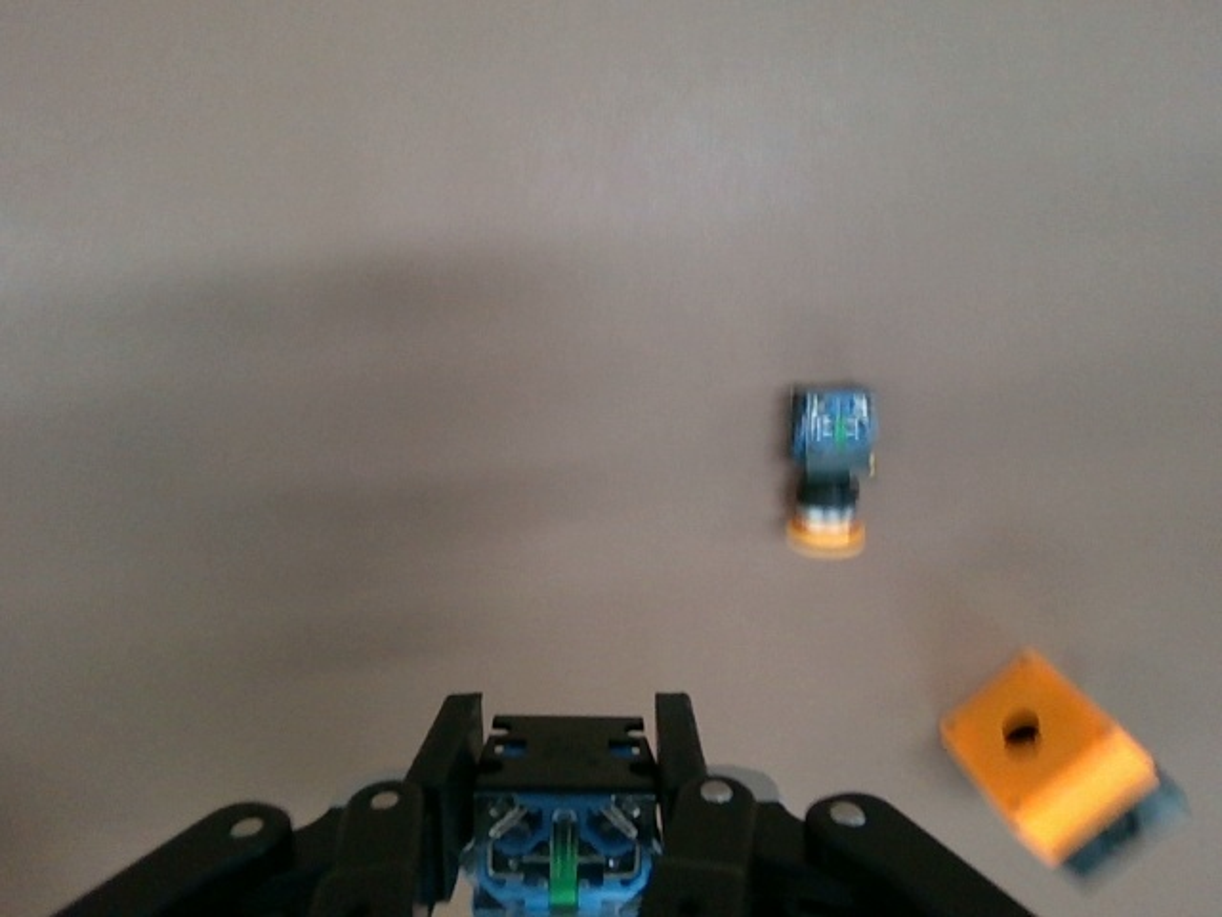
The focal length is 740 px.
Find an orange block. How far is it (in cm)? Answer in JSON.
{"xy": [1051, 759], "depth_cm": 37.3}
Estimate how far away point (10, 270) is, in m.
0.317
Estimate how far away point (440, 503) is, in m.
0.366
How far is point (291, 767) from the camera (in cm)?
40.7
